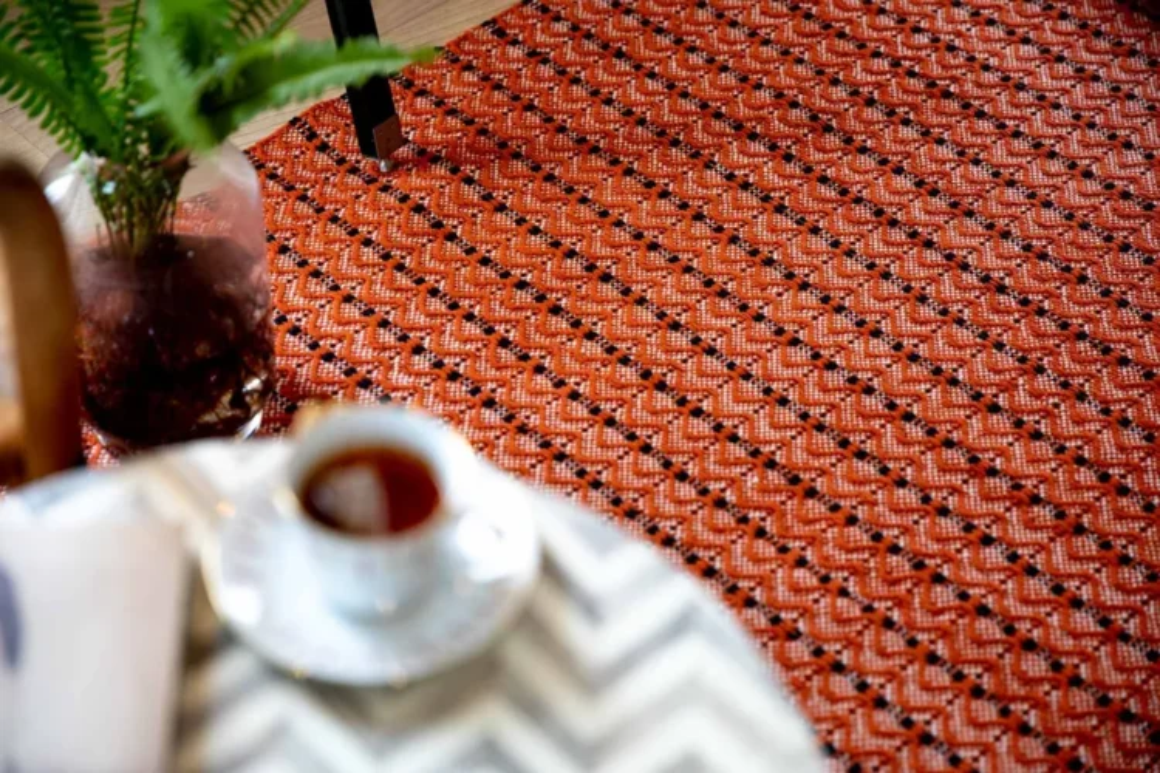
**Do you think the white saucer at (387, 645) or the dark tea liquid at (370, 492) is bigger in real life? Return JSON.**
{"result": "white saucer"}

**Not the length, the width: how wide is the white teacup at (379, 554)? Give it in centimetres. Return JSON.**
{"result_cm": 8.3}

**What's the as-the-crow-flies distance from the white saucer at (387, 645) to the white teacup at (379, 554)? Give it in centimetres. Return JSON.**
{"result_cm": 5.3}

**Say the depth of the white teacup at (379, 554). Give it in centimetres. Return JSON.**
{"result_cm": 94.1}

